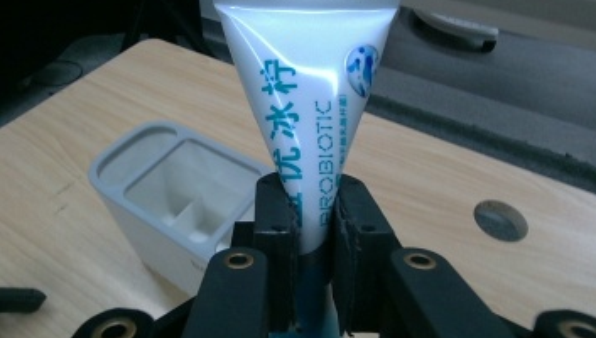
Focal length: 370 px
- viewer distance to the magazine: Not in frame.
- lens-to-pixel [581, 19] distance: 1098 millimetres.
- holder box visible: Yes.
